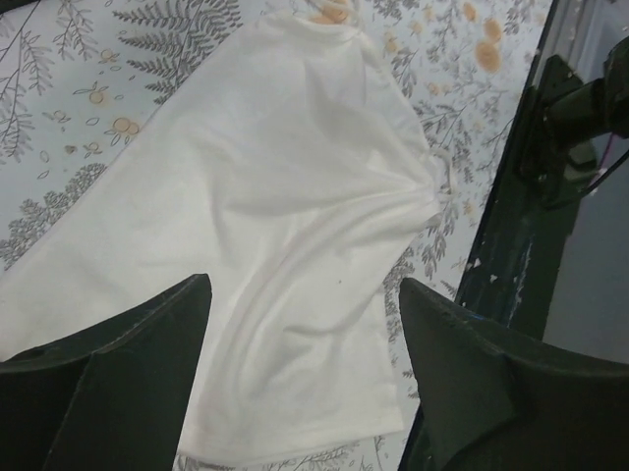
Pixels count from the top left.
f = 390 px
gripper advance needed to reach the white cloth garment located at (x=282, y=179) ... 5.9 in.
the white cloth garment left/right from fingers ... 0.7 in left.
